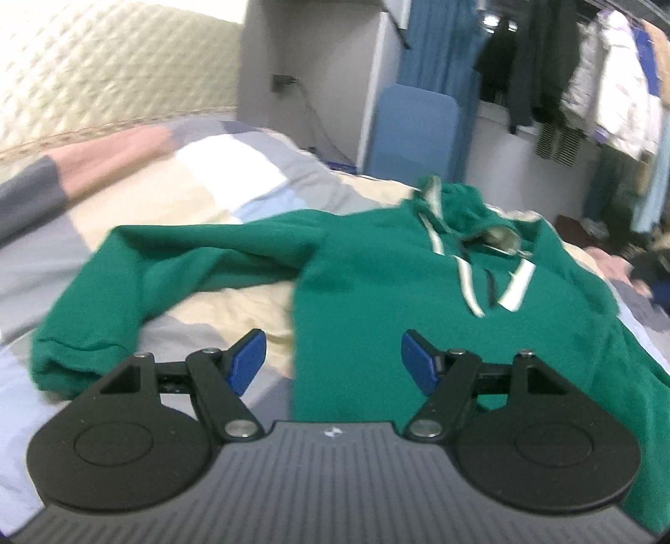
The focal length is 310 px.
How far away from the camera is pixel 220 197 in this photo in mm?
497

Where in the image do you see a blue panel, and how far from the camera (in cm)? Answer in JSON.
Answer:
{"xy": [414, 129], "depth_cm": 131.6}

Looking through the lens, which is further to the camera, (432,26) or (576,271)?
(432,26)

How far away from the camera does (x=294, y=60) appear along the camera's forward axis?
4.210ft

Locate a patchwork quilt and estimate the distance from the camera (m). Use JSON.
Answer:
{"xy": [217, 184], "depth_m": 0.508}

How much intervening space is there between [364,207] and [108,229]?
512mm

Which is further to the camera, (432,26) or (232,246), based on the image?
(432,26)

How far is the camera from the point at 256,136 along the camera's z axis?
0.688 m

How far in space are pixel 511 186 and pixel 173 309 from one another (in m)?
2.466

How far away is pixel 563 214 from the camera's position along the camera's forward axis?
205.3 centimetres

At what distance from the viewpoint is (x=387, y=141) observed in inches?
53.78

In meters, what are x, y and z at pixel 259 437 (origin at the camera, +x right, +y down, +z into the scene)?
(-0.017, 0.037, 0.058)

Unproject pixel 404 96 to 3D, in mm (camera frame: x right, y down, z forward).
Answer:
(310, -768, 1283)

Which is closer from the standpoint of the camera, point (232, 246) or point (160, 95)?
point (232, 246)

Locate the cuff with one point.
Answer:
(63, 360)

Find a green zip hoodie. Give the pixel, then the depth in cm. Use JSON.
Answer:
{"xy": [376, 301], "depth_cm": 34.7}

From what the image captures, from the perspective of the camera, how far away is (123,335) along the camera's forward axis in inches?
8.18

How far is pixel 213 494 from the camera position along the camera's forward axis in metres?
0.039

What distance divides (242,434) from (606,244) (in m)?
2.389

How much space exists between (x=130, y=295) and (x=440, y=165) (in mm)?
1369

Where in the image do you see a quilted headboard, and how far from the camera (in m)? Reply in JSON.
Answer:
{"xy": [104, 75], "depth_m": 0.466}

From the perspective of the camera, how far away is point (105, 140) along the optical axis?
0.359 meters
